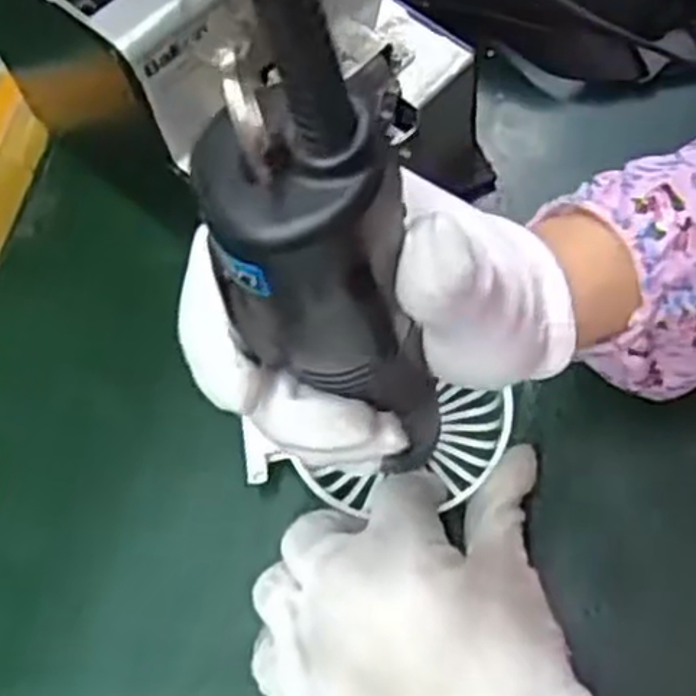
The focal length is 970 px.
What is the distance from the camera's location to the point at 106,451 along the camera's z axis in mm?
441

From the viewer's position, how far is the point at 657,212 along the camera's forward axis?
1.020 ft

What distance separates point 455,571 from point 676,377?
10.9cm

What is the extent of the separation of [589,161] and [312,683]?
268 millimetres

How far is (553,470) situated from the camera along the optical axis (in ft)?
1.332

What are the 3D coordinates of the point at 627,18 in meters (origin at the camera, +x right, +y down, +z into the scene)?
(0.148, -0.175, 0.482)

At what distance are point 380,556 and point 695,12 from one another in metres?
0.329

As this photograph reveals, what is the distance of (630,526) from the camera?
39.5 centimetres

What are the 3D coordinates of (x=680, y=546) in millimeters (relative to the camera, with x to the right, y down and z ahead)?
(134, 79, 390)

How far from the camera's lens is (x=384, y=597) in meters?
0.331

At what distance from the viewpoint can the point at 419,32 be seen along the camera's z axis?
0.407 metres

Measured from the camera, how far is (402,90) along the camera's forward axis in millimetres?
397

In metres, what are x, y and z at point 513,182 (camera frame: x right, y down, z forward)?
(0.081, -0.081, 0.463)

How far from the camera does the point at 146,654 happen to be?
406 mm

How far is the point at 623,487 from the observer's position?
0.402 meters
